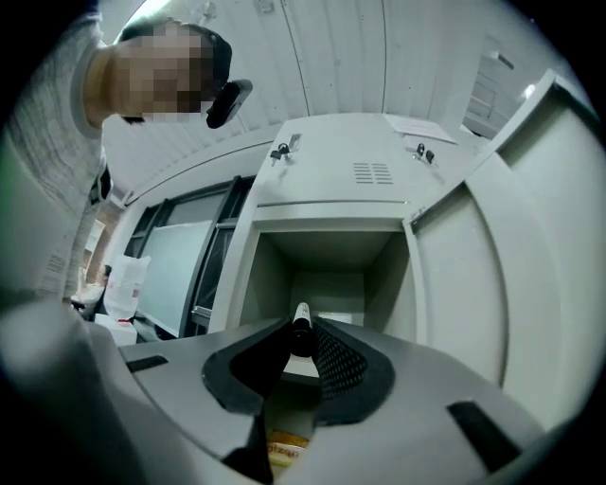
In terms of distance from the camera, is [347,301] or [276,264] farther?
[347,301]

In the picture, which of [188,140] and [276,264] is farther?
[188,140]

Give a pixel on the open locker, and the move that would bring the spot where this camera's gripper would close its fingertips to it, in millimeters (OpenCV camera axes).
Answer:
[330, 217], offset (49, -96, 102)

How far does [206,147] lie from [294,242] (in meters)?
2.02

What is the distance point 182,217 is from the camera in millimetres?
1631

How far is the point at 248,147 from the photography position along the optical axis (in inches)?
51.45

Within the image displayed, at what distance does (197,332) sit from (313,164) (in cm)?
132.2

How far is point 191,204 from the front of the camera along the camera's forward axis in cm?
171.3

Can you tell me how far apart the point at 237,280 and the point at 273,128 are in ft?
5.65

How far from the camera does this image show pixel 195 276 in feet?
3.31

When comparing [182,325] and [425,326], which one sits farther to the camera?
[182,325]

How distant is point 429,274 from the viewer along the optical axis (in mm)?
142

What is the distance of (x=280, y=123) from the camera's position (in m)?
1.25

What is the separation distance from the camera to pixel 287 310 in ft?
1.68

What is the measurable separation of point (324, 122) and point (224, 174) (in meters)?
1.64

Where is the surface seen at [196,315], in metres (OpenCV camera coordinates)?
(-0.811, 0.532, 0.880)

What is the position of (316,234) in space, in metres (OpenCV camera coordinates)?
(0.029, -0.024, 0.297)

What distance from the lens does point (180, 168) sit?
150.0 centimetres
